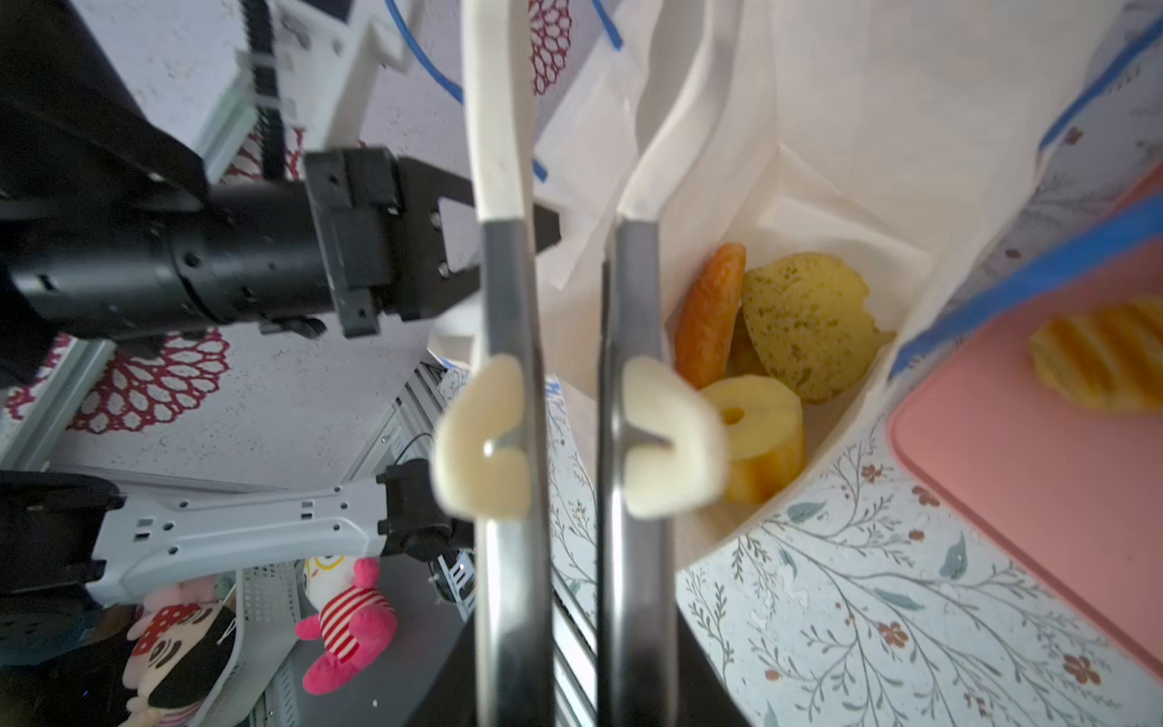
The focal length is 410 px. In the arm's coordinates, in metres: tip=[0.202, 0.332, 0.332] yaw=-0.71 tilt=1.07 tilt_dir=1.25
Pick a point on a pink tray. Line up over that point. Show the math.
Pink tray: at (1048, 473)
Going straight down, the gripper lands at: (800, 578)
Error right in the picture ≈ 0.164 m
Error up in the picture ≈ 0.056 m
Picture right, in the arm's axes = (cos(yaw), sin(yaw)) = (cos(-0.71), sin(-0.71)) = (0.758, -0.652)
Picture up, in the arm's axes = (-sin(yaw), cos(yaw)) = (0.652, 0.758)
Move = error right × picture right + error up × picture up = 0.164 × (0.758, -0.652) + 0.056 × (0.652, 0.758) = (0.161, -0.064) m
New position = tip + move = (0.202, 0.332) + (0.161, -0.064) = (0.363, 0.268) m
Length of the move = √(0.161² + (-0.064)²) = 0.173 m
Already lined up (within 0.02 m)? 0.173 ≥ 0.02, so no
